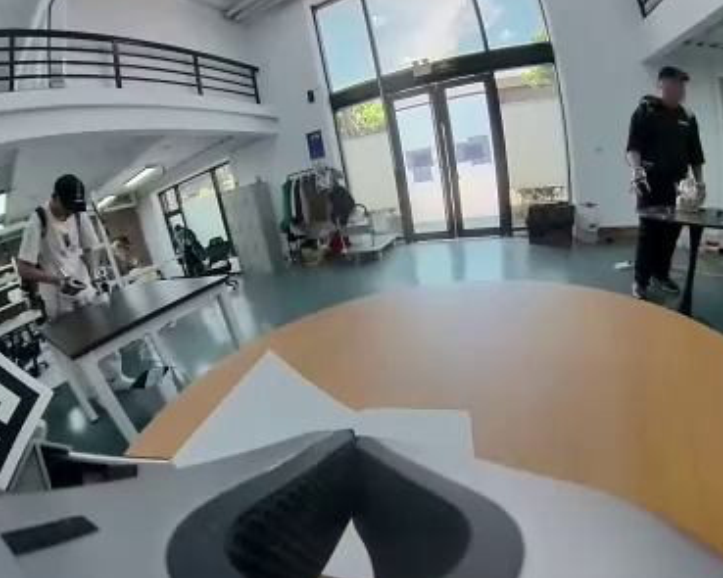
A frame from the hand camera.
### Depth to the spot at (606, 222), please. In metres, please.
3.026 metres

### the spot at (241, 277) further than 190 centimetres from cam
Yes

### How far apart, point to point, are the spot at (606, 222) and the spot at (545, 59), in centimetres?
215.5 centimetres

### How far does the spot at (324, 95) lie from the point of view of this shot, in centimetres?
390.4 centimetres

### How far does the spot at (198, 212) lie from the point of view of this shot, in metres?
5.837 metres

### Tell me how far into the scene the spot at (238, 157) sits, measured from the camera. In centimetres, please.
486.8 centimetres

